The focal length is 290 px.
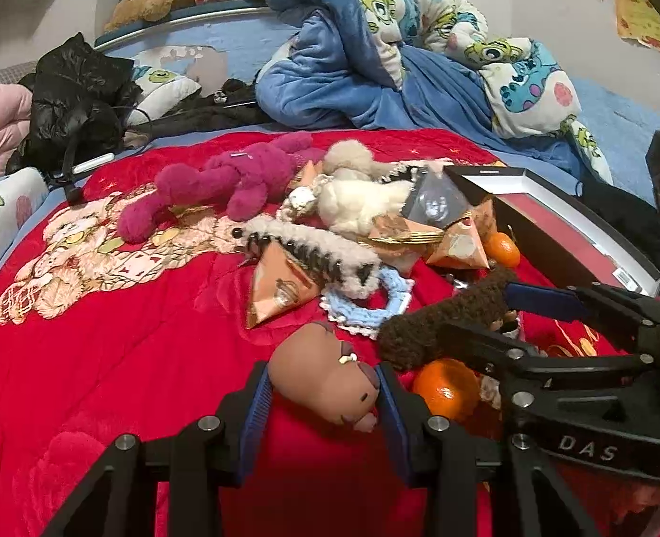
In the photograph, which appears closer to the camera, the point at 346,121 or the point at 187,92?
the point at 346,121

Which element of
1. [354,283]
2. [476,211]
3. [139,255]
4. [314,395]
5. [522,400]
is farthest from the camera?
[476,211]

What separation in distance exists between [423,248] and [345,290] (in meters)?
0.067

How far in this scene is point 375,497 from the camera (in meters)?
0.102

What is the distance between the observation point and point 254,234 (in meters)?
0.224

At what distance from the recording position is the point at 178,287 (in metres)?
0.206

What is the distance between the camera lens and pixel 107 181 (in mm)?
409

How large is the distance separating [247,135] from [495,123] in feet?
2.431

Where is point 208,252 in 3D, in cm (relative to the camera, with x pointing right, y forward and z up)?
(-10.9, 24.5, 1.6)

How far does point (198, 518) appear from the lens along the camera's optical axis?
38 mm

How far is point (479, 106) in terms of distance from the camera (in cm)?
72.0

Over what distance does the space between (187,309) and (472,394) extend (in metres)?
0.190

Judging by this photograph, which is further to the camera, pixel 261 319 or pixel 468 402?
pixel 261 319

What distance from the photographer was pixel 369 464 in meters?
0.116

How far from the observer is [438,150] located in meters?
0.545

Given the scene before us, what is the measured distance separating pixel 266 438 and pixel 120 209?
36.7 cm

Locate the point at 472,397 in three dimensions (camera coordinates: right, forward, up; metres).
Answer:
(0.075, 0.128, -0.066)

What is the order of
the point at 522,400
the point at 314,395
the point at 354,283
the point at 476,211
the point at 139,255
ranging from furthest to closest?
the point at 476,211 → the point at 139,255 → the point at 354,283 → the point at 314,395 → the point at 522,400

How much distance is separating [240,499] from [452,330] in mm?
129

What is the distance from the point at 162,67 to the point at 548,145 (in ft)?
4.883

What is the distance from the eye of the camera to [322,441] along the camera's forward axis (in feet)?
0.409

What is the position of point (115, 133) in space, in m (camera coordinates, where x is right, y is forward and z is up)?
(-0.626, 0.615, 0.417)

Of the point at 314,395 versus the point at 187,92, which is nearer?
the point at 314,395
